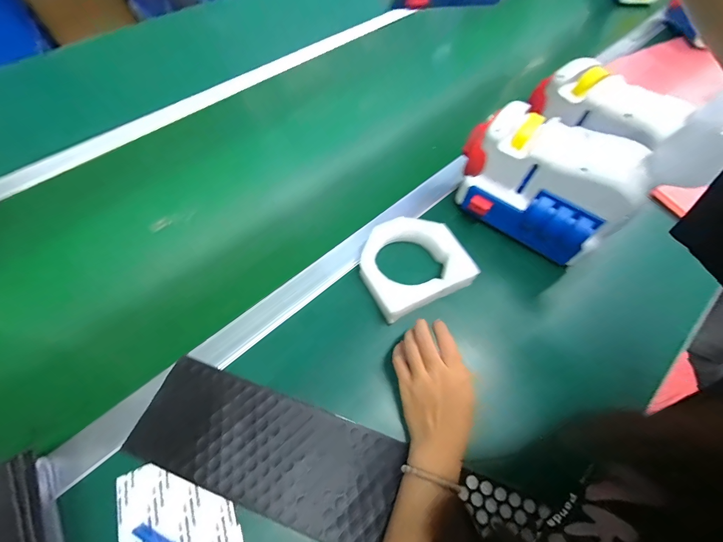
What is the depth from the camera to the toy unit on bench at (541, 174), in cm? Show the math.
Edge pixels: (467, 140), (644, 202)
Physical span across the line of sight ≈ 23.0 cm
Span in pixels = √((644 − 467)² + (202 − 140)²) = 188 px
Focal length ≈ 310 px
Depth = focal length × physical span / span in pixels = 310 × 23.0 / 188 = 37.9 cm
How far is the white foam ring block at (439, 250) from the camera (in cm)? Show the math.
Edge pixels: (364, 284), (456, 238)
Physical span across the line of sight ≈ 13.0 cm
Span in pixels = √((456 − 364)² + (284 − 238)²) = 103 px
Depth = focal length × physical span / span in pixels = 310 × 13.0 / 103 = 39.1 cm
